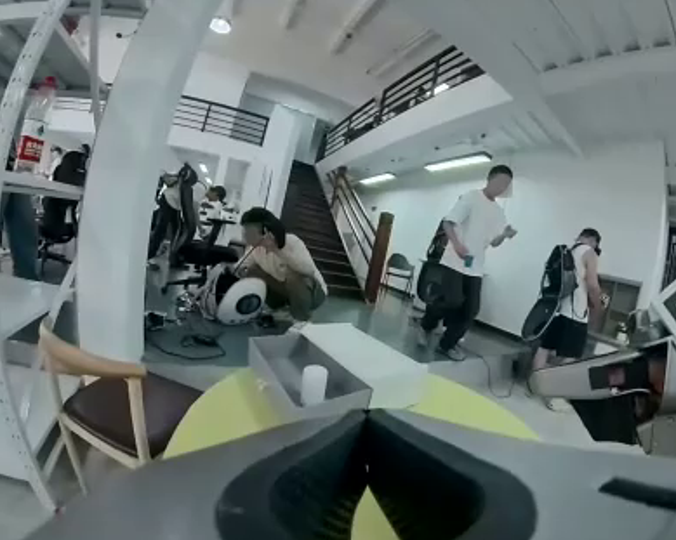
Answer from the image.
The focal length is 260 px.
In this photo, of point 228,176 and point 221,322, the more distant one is point 228,176.
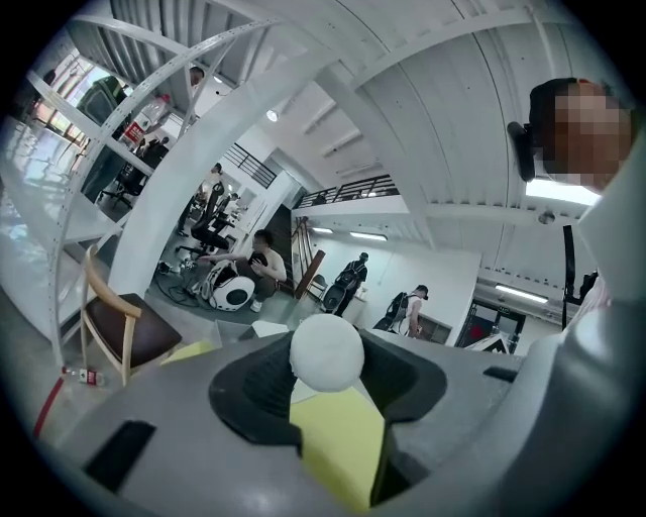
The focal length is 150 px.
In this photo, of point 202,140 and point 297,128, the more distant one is point 297,128.
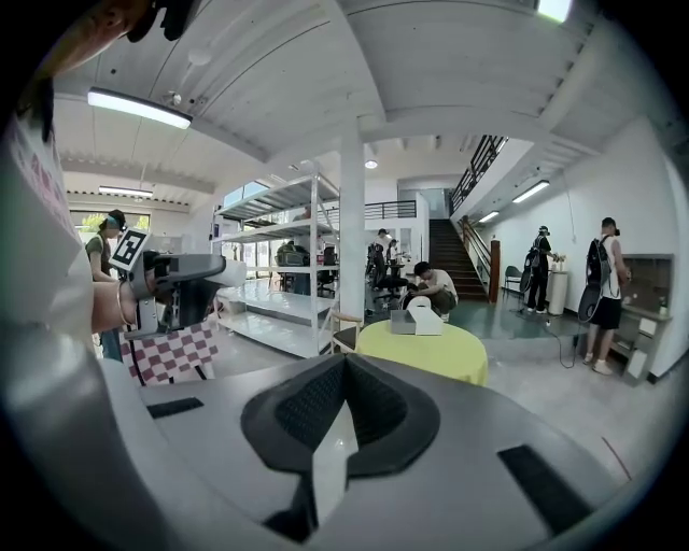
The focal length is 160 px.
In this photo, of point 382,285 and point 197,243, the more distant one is point 197,243.
